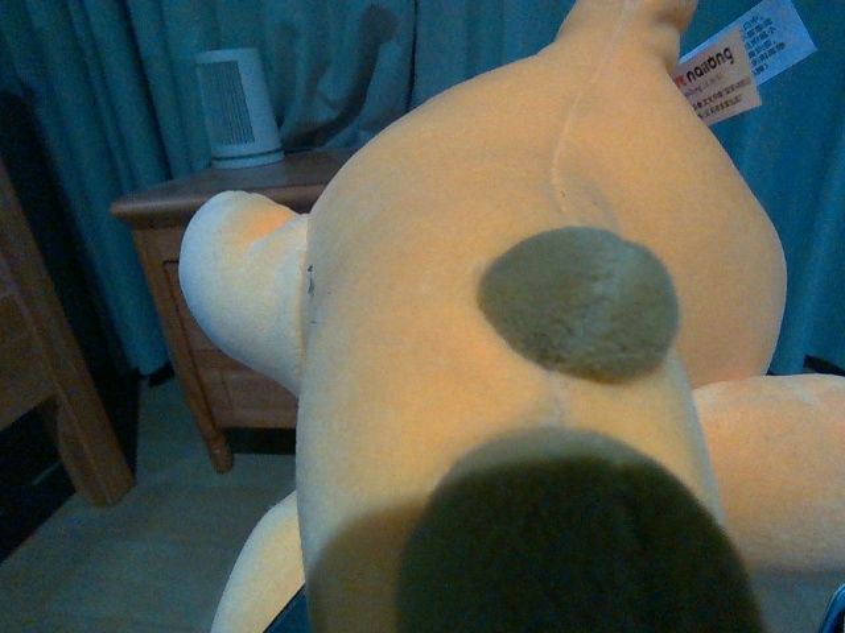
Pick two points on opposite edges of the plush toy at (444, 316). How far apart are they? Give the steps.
Physical span ≈ 14.8 cm
Opposite edges: (197, 319), (781, 314)
Span in the image = √((781 − 197)² + (319 − 314)²) = 584 px
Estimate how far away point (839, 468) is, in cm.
9.0
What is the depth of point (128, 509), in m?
0.887
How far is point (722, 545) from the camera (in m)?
0.062
